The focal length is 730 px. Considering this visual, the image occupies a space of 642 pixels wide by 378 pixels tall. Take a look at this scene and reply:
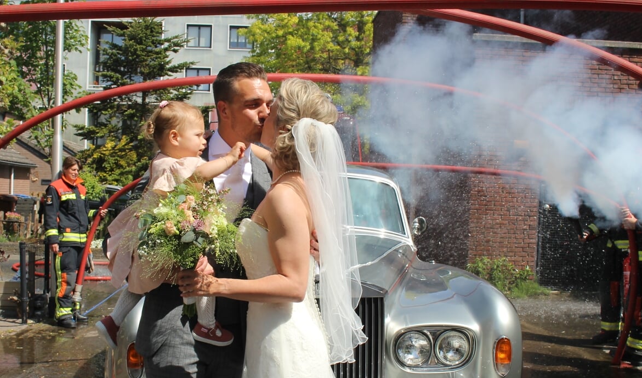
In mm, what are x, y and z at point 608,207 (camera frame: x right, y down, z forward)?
(3163, 201, 8208)

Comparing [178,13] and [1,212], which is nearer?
[178,13]

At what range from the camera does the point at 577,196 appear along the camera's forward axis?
32.1ft

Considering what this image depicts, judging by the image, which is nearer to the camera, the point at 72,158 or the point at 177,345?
the point at 177,345

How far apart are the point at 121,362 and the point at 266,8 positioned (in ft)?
6.83

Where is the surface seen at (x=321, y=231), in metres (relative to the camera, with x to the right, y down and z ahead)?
(0.00, 0.17, 2.90)

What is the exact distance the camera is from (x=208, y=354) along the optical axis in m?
2.85

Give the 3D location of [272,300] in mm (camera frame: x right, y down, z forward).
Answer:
(-180, 412, 2695)

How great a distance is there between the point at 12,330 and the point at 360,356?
6253 mm

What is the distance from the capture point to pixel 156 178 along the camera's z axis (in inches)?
120

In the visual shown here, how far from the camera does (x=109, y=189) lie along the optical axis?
25.8m

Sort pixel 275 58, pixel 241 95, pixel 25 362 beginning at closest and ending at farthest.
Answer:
1. pixel 241 95
2. pixel 25 362
3. pixel 275 58

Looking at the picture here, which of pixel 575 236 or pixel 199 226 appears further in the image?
pixel 575 236

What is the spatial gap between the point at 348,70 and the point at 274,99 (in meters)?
21.5

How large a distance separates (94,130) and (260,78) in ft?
101

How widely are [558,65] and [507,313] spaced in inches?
373

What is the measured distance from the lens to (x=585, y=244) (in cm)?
1390

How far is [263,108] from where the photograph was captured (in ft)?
10.3

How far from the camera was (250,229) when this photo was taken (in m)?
2.81

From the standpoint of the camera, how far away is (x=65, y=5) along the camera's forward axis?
2.75m

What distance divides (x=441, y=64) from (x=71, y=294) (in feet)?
25.8

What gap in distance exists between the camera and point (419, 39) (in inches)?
602

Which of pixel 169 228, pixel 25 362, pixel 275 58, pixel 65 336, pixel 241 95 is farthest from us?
pixel 275 58
